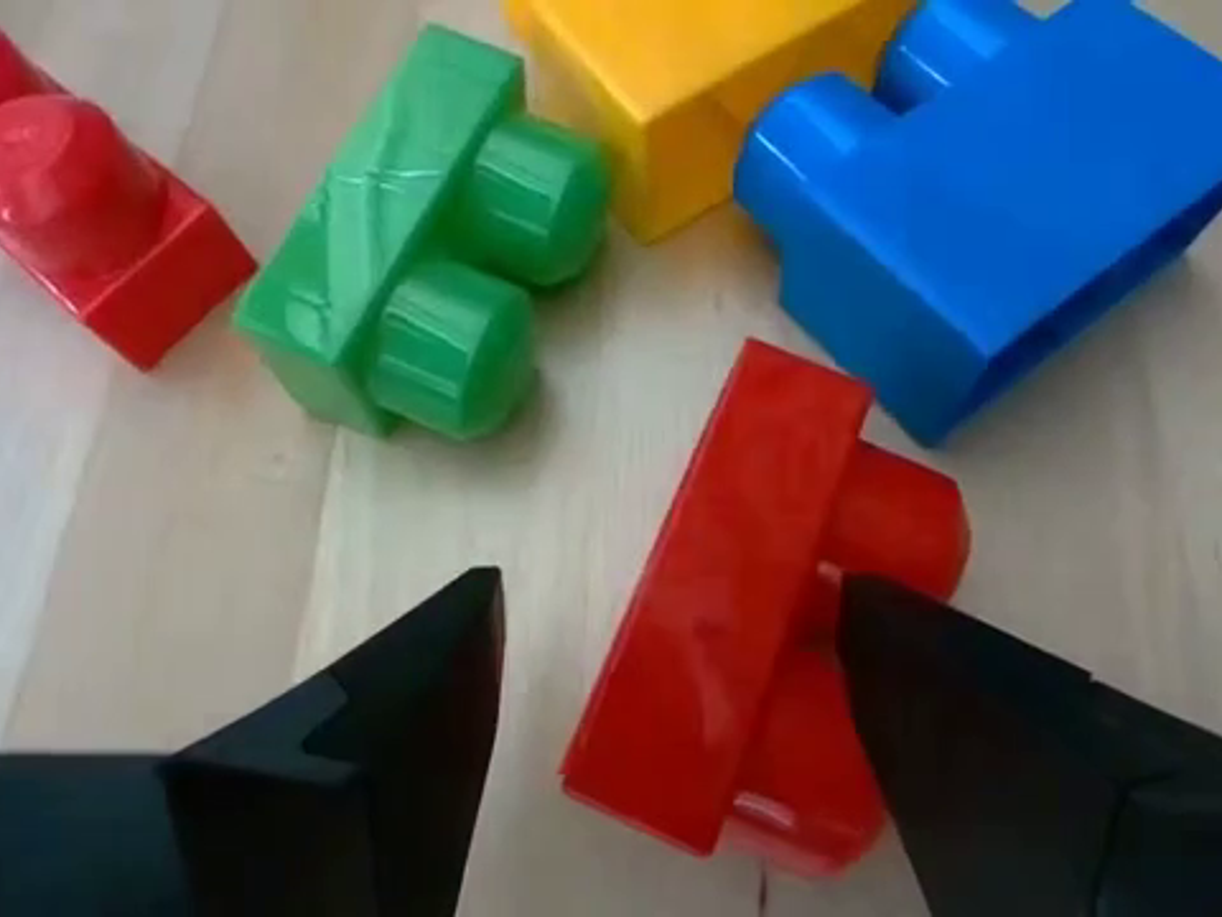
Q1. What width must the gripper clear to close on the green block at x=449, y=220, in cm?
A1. approximately 3.7 cm

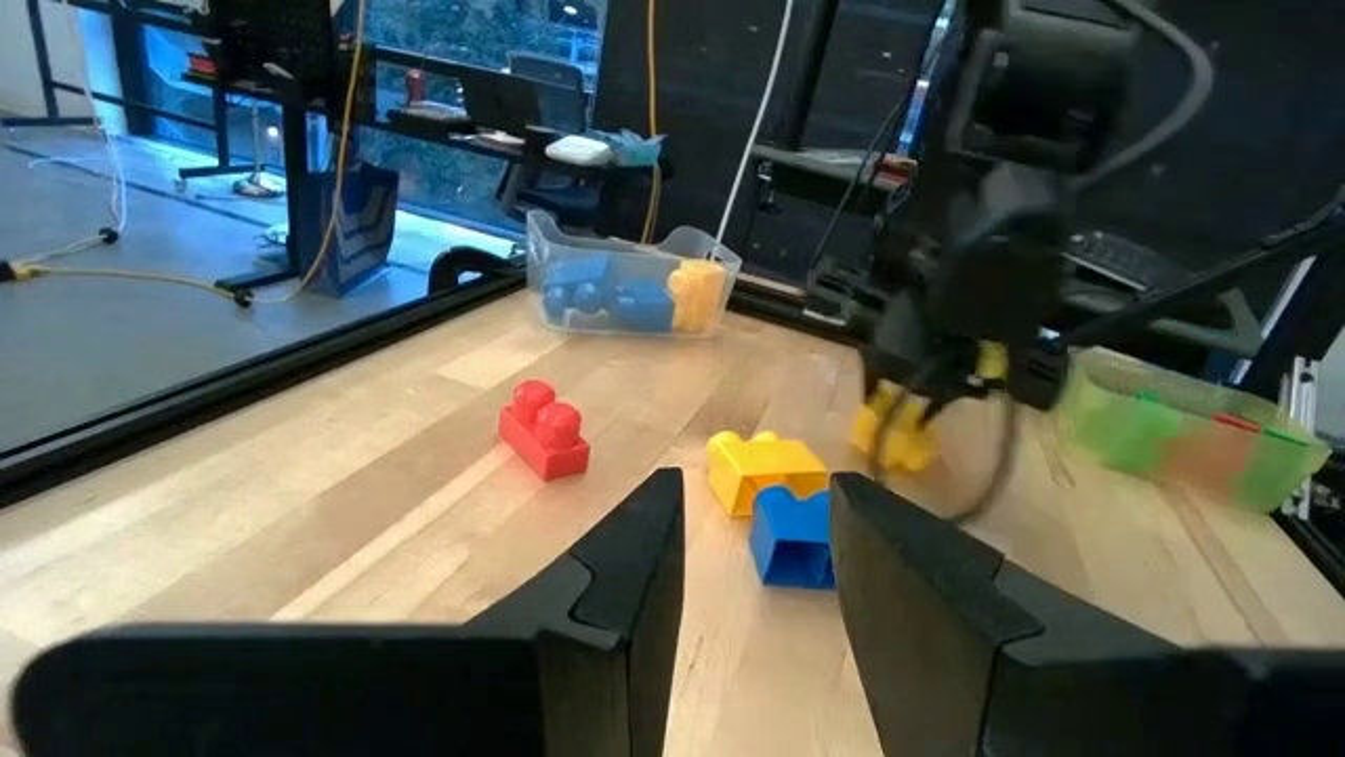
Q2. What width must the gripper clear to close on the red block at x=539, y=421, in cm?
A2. approximately 4.4 cm

